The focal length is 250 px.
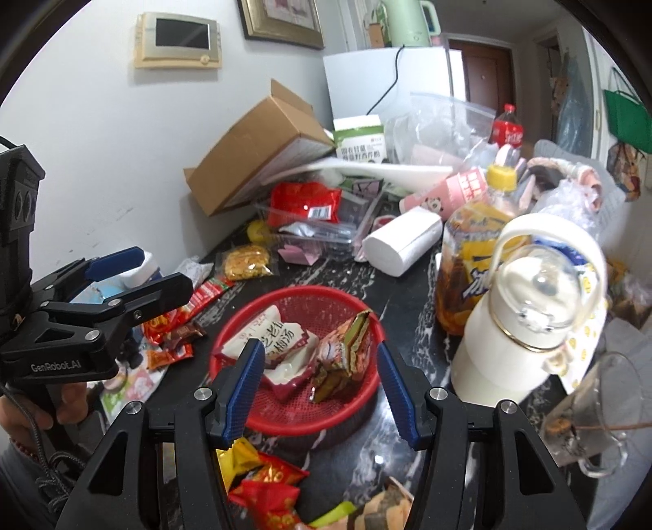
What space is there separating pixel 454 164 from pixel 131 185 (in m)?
0.63

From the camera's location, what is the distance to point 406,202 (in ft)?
1.45

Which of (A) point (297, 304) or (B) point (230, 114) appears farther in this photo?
(B) point (230, 114)

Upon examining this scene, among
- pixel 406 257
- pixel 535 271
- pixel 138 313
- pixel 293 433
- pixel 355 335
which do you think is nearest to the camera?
pixel 138 313

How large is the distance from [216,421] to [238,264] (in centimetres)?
38.6

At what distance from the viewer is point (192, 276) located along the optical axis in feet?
1.35

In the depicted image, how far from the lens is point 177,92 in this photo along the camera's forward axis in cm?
35.6

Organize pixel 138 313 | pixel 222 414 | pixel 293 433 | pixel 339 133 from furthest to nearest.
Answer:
pixel 339 133
pixel 293 433
pixel 138 313
pixel 222 414

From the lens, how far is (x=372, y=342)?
0.773 ft

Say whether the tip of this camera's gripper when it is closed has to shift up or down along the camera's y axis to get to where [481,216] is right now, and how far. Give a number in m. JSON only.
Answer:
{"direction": "up", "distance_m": 0.093}

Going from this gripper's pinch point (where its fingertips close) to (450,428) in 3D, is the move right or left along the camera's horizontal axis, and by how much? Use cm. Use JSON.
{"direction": "right", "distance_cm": 3.6}

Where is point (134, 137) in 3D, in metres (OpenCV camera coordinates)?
(-0.345, -0.262, 0.313)

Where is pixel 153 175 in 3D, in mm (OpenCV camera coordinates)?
(-325, -200, 379)

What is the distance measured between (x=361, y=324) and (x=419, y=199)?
30.5 cm

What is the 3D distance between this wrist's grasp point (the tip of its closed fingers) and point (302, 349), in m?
0.14

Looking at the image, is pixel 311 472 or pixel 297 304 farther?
pixel 297 304

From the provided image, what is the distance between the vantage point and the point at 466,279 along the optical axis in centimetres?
21.4

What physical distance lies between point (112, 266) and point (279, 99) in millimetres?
346

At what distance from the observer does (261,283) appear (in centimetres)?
41.7

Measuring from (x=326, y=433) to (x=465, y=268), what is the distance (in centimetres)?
21.0

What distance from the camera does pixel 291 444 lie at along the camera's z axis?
0.21 metres

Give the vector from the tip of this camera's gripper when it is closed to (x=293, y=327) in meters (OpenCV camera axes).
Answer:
(-0.031, 0.016, 0.137)

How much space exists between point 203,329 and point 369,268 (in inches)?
10.98

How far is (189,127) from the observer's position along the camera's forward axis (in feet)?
1.37

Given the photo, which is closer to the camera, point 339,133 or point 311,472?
point 311,472

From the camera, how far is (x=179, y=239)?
0.47 m

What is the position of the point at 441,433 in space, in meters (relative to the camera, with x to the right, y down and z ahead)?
(0.034, 0.043, 0.054)
